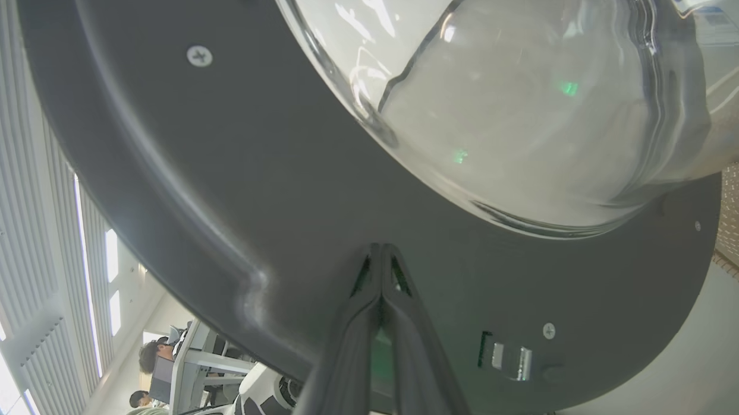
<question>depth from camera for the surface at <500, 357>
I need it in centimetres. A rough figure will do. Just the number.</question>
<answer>9</answer>
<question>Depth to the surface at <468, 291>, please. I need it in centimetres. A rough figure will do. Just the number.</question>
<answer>9</answer>
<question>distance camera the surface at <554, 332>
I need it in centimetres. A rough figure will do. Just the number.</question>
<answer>10</answer>
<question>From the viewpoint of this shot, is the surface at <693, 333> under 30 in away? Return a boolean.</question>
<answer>True</answer>
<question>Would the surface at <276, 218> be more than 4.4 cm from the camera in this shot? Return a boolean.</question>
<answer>True</answer>
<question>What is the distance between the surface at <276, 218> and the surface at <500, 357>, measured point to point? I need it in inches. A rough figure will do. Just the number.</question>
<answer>3</answer>
